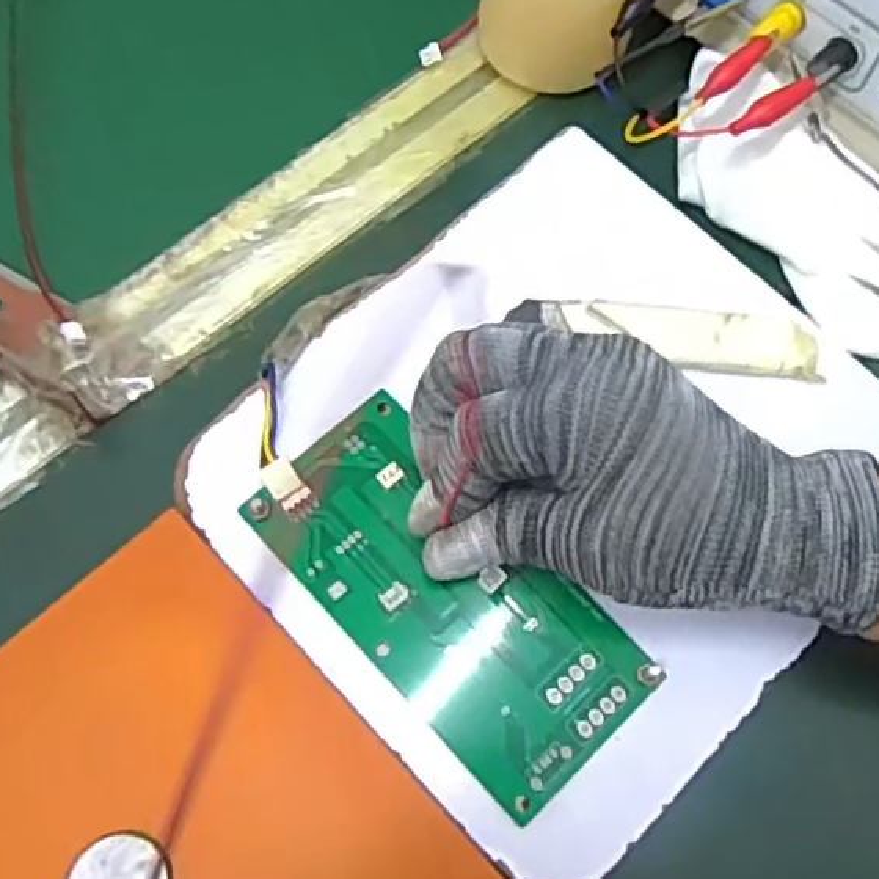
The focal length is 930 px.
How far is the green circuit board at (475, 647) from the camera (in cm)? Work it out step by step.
Edges: (299, 454), (594, 752)
True size ≈ 13.6 cm
Apparent size = sqrt((594 - 299)^2 + (752 - 454)^2) = 419 px
Distance from the camera = focal length * true size / apparent size = 930 * 13.6 / 419 = 30.2 cm
